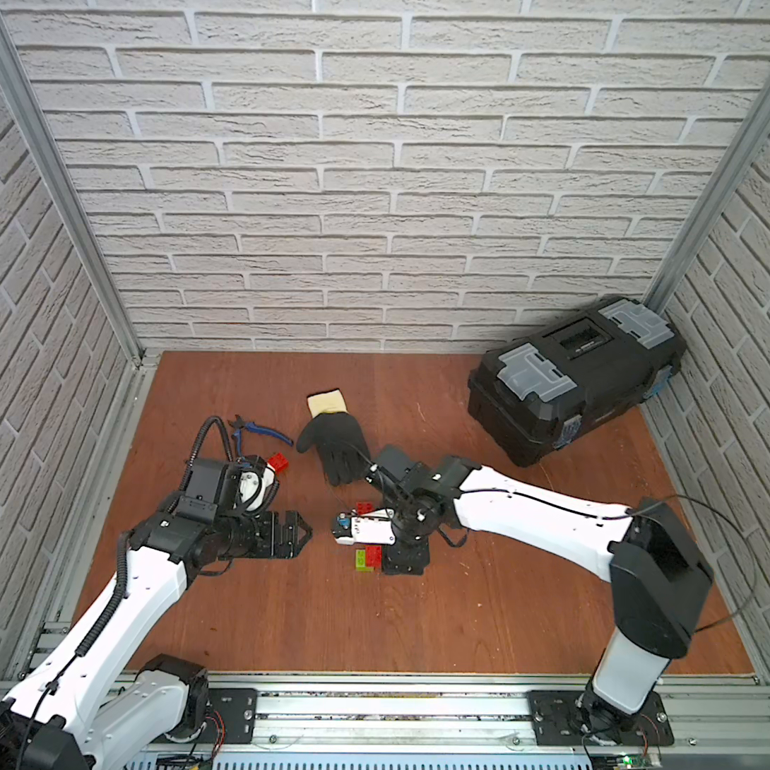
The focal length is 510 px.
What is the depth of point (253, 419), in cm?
108.9
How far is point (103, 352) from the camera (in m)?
1.133
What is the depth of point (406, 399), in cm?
114.5
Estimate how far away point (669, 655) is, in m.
0.477
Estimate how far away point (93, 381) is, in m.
1.089
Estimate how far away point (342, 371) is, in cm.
120.5
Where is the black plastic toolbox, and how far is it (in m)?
(537, 392), 0.925 m
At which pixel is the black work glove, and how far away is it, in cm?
(335, 434), 107.9 cm
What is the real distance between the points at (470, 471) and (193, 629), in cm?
54.4
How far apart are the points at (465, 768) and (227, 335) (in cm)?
97.2
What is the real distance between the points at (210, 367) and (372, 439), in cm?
43.3
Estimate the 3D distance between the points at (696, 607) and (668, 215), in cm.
81.6
